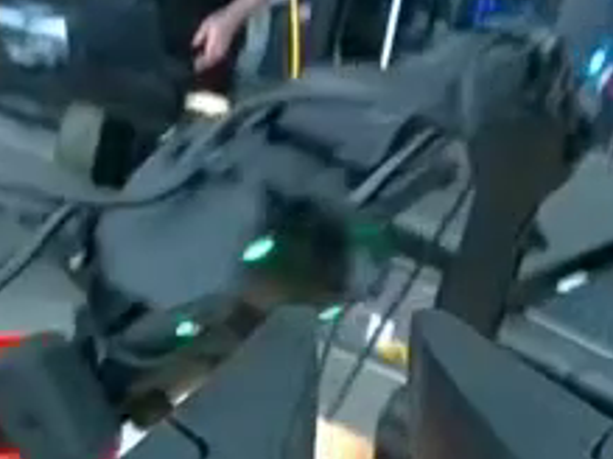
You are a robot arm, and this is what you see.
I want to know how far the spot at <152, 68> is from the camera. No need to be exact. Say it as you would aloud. Two hundred forty-one centimetres
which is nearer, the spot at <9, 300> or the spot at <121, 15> The spot at <121, 15>
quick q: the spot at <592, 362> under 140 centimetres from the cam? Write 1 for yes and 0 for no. 1
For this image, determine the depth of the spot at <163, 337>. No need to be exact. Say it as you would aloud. Thirty-seven centimetres
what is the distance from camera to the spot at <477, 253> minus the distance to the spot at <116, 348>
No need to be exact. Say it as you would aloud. Twenty-five centimetres
